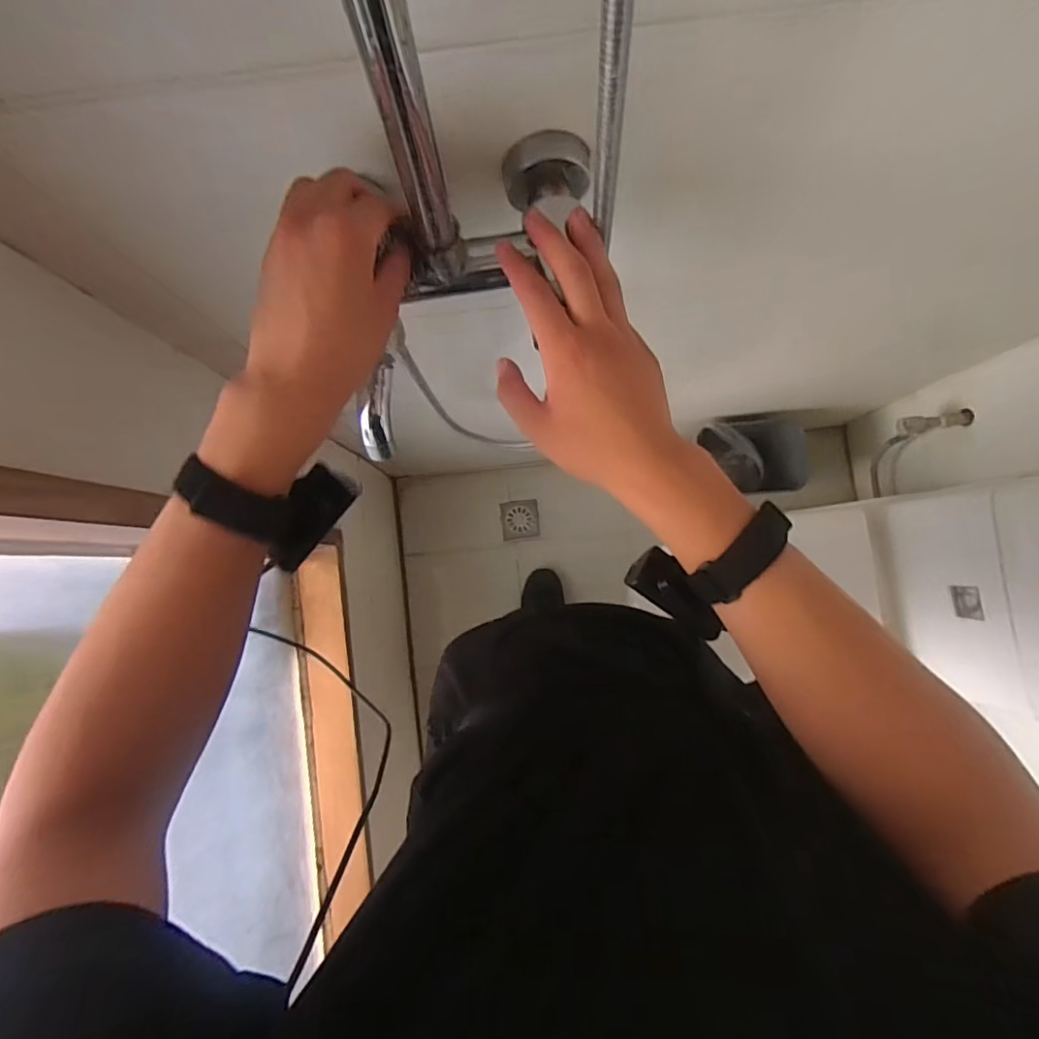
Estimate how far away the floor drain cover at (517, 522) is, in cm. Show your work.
Edges: (519, 500), (519, 540)
Actual span: about 10.7 cm
Span in pixels = 540 - 500 = 40 px
Focal length: about 540 px
Depth = focal length * actual span / span in pixels = 540 * 10.7 / 40 = 144.4 cm
